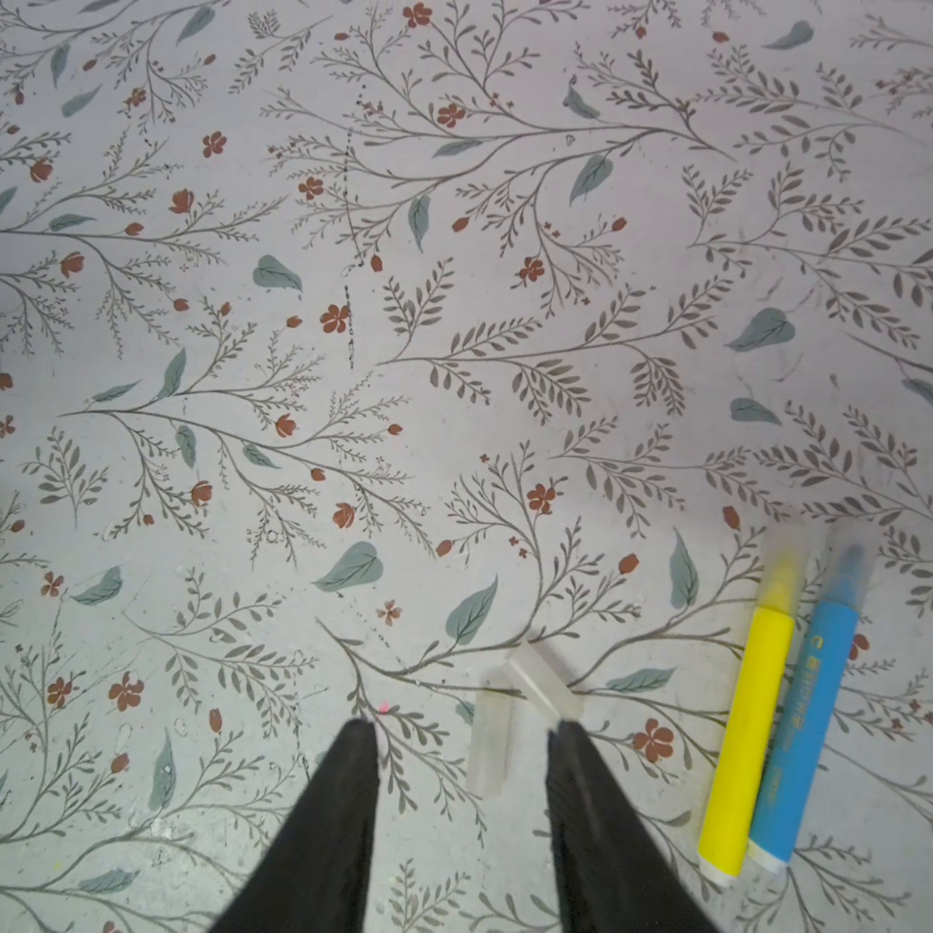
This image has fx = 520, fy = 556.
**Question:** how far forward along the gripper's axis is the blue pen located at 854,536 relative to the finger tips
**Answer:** 5 inches in the pointing direction.

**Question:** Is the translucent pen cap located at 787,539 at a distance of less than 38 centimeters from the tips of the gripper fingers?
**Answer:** Yes

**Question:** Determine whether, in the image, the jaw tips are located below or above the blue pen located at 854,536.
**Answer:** The jaw tips appear below the blue pen located at 854,536 in the image.

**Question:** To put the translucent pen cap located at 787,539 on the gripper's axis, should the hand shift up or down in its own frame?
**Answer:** It's down in the gripper's frame.

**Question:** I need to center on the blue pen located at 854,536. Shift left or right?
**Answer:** Looks like right.

